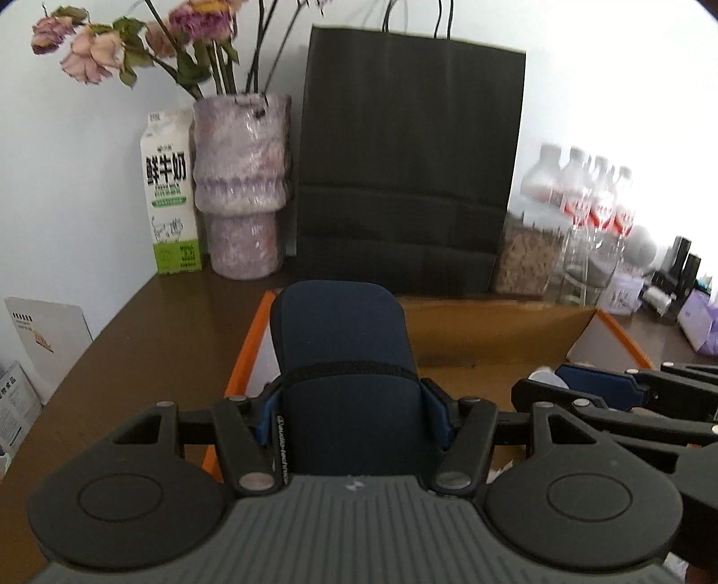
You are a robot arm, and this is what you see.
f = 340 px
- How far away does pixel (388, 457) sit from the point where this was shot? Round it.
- 4 inches
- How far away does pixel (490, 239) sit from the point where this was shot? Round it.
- 16 inches
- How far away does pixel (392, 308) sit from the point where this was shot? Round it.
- 7 inches
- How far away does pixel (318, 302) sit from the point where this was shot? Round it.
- 6 inches
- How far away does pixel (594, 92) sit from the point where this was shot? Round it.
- 14 inches
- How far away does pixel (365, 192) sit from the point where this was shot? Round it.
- 15 inches
